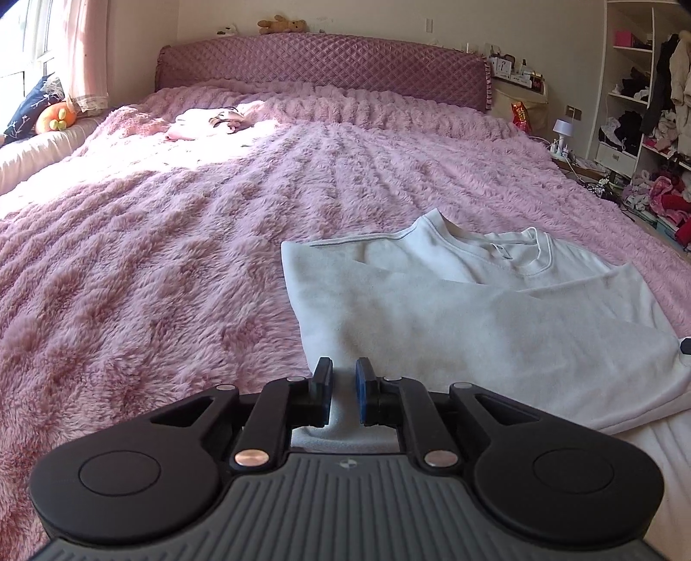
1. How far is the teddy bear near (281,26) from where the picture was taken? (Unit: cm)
146.8
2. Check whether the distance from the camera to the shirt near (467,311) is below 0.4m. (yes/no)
yes
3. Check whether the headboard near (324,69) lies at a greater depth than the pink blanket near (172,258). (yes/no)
yes
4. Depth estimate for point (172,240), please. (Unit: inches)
12.9
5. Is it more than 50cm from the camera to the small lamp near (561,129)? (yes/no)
yes
